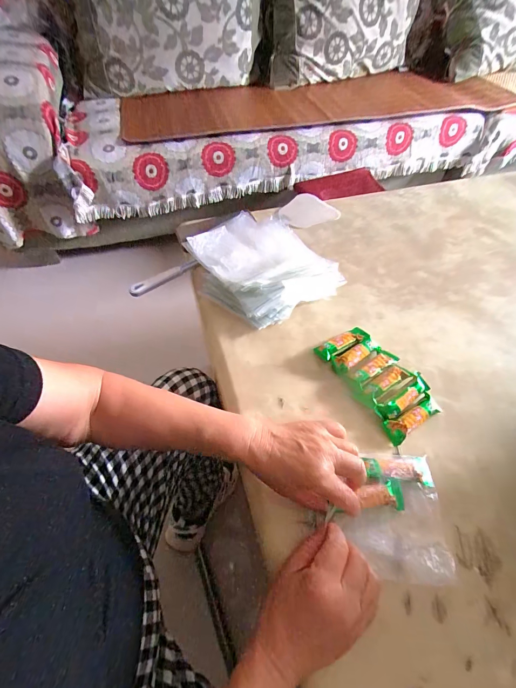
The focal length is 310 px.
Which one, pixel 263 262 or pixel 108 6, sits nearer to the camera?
pixel 263 262

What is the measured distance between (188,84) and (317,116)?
731 millimetres

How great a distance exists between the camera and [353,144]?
1.163 meters

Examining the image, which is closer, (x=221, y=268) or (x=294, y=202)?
(x=221, y=268)

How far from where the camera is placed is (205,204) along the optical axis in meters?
1.156

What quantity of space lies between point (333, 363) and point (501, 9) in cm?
187.8

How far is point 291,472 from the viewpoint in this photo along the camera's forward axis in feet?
1.015

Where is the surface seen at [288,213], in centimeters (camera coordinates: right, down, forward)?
(6.7, -28.6, 67.6)

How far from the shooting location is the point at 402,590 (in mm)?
304

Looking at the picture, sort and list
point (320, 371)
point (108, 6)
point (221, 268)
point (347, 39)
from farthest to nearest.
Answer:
1. point (347, 39)
2. point (108, 6)
3. point (221, 268)
4. point (320, 371)

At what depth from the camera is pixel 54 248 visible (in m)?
1.241

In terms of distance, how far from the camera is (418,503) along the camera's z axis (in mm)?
353

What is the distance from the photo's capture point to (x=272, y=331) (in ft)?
1.622

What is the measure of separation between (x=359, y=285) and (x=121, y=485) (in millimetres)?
502

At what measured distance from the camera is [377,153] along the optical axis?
1206 millimetres

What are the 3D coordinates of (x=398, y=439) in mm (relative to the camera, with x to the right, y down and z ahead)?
(178, 121, 392)

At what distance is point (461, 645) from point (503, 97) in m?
1.708

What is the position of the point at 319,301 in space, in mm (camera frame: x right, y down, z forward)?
(105, -73, 526)

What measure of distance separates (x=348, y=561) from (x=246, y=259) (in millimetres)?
444

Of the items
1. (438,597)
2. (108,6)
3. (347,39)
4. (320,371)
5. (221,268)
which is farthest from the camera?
(347,39)

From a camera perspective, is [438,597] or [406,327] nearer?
[438,597]

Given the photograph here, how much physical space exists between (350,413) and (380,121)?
1226 mm

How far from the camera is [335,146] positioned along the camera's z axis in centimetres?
114.8
